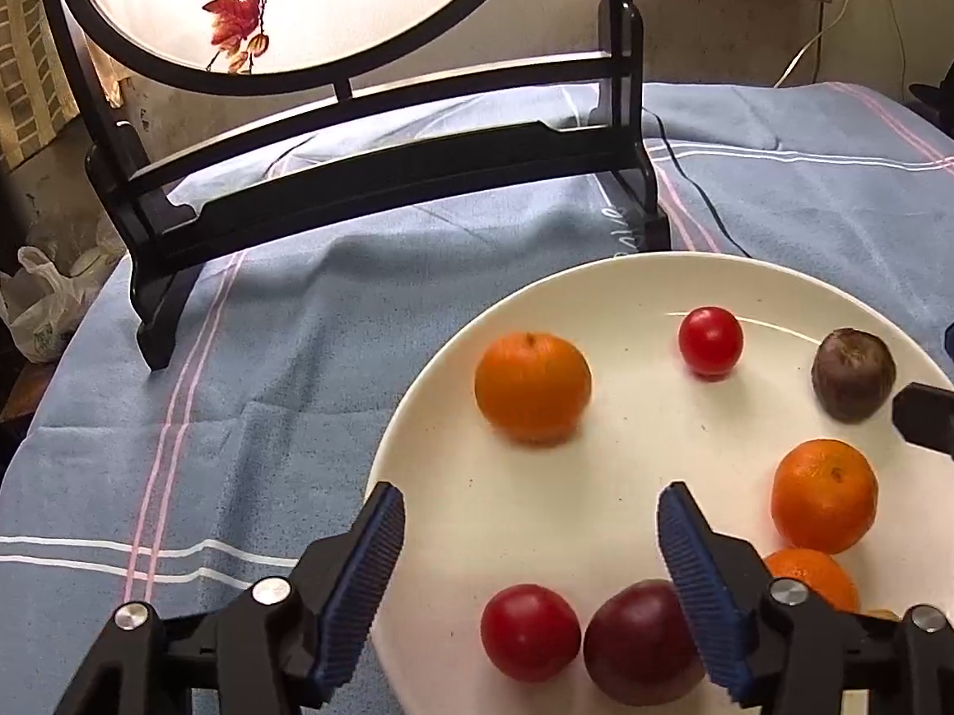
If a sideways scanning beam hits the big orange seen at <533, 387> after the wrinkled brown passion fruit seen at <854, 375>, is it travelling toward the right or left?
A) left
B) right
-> A
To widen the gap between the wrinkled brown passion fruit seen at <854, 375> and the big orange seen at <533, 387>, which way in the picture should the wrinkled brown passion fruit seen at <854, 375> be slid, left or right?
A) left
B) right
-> B
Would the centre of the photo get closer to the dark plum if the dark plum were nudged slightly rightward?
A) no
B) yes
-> A
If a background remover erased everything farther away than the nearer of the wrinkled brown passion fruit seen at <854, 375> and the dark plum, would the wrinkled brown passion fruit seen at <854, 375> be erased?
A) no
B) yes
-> B
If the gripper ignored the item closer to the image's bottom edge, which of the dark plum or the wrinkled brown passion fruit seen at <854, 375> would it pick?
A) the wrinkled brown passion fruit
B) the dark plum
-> A
